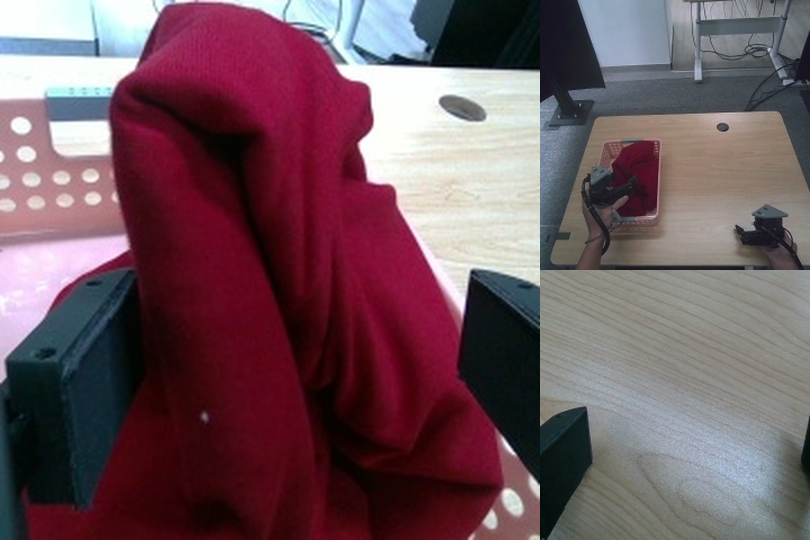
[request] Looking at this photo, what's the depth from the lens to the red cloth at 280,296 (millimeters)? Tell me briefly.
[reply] Looks like 100 mm.
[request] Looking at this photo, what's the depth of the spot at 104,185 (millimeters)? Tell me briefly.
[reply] Looks like 275 mm.
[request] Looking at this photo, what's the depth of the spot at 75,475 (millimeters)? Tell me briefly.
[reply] Looks like 67 mm.
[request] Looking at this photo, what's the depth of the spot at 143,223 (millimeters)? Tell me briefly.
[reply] Looks like 78 mm.
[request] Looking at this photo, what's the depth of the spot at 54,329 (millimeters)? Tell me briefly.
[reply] Looks like 73 mm.
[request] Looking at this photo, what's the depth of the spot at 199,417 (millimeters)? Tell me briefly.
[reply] Looks like 80 mm.
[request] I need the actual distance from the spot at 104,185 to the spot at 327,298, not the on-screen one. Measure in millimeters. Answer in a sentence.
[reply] It's about 205 mm.
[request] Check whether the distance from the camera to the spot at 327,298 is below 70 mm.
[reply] nope
